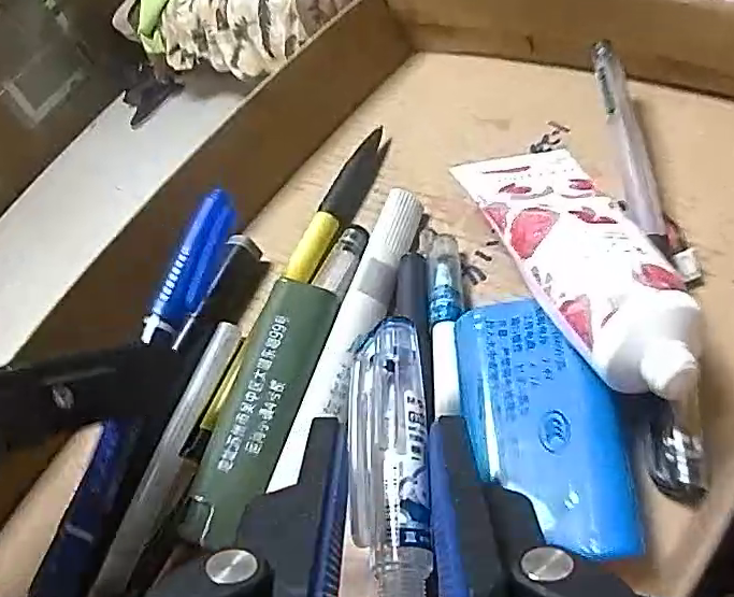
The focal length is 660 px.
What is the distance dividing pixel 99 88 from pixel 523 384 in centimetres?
307.8

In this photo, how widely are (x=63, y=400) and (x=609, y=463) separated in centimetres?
12.2

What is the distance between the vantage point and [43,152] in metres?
2.698

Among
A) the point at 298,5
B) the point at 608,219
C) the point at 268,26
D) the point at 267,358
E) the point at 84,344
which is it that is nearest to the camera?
the point at 608,219

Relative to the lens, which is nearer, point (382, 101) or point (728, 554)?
point (728, 554)

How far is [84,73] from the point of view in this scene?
8.869 feet

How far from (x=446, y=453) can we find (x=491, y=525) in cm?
2.2

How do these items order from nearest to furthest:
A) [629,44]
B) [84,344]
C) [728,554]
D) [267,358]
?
[728,554], [267,358], [629,44], [84,344]

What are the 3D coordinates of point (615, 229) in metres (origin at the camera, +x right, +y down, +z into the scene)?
(0.058, -0.016, 0.146)

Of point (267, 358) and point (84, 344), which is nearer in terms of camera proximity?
point (267, 358)

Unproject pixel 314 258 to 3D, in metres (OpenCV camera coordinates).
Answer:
(-0.017, -0.013, 0.216)

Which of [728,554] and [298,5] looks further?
[298,5]

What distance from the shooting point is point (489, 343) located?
0.498ft

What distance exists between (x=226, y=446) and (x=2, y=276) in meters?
2.467

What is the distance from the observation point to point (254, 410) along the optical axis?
17.7 centimetres

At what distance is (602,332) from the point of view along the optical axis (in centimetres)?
12.4

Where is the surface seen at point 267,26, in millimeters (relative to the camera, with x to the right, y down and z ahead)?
(-272, -722, 1645)

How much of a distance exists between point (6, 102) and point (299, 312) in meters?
2.937

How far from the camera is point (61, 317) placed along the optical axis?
22.2 cm

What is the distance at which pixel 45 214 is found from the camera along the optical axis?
7.755ft

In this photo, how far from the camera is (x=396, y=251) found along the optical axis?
0.196 meters

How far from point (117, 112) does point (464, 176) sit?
2.801 meters

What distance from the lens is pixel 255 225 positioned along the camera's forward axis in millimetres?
258
